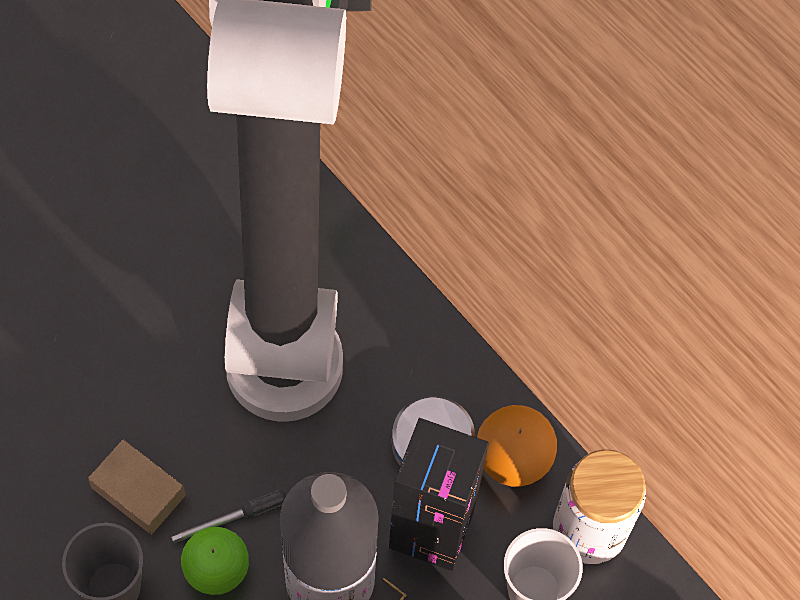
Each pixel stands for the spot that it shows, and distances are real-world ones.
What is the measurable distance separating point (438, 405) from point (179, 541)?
11.72 inches

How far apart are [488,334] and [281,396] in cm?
77.8

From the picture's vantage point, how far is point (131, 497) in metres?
1.846

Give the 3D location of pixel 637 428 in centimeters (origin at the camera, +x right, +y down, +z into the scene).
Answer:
(33.3, 18.0, 257.7)

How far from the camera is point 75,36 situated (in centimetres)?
210.6

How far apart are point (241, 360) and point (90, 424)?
20.0 cm

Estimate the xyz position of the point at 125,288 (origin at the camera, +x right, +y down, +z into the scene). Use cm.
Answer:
(-29.5, -1.2, 197.7)

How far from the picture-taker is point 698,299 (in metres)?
2.662

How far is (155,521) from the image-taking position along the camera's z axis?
1847 mm

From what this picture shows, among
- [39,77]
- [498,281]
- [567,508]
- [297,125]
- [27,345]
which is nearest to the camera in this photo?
[297,125]

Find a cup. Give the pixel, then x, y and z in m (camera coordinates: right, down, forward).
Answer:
[542,566], at (0.144, 0.269, 1.856)

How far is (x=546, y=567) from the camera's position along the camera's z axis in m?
1.854

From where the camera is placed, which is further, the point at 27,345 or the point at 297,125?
the point at 27,345

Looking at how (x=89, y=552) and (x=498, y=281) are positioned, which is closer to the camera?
(x=89, y=552)

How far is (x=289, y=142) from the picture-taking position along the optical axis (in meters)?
1.544

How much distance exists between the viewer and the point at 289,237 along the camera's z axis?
65.31 inches

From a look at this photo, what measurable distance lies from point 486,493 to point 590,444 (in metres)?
0.694

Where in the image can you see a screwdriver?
[245,511]

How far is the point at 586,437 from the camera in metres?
2.569
